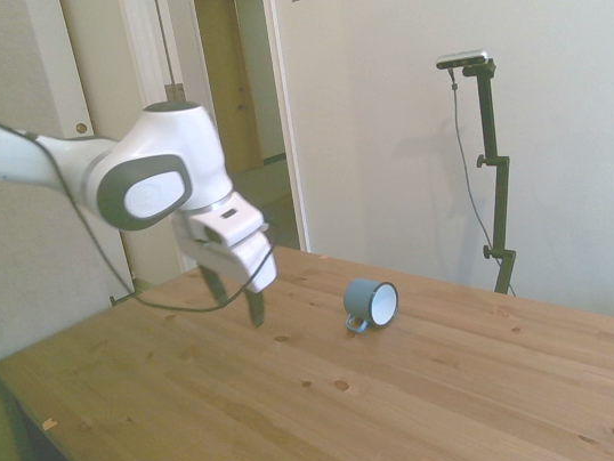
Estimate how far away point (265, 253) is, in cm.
59.5
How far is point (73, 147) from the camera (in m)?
0.563
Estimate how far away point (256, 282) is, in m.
0.590
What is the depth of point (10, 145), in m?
0.505
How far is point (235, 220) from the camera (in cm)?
57.9
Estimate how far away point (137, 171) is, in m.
0.496
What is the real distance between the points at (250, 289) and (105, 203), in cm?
23.4
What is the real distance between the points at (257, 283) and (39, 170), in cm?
29.7
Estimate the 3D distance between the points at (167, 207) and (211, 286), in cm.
23.5
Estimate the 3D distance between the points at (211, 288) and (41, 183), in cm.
29.2
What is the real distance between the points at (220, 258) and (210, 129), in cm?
18.4
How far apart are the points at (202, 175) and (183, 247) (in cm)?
18.6
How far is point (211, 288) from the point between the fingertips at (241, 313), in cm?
6.3
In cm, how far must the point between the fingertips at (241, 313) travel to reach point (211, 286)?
6.3
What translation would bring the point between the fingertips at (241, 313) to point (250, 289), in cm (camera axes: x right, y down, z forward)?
2.7, -5.6, -8.0
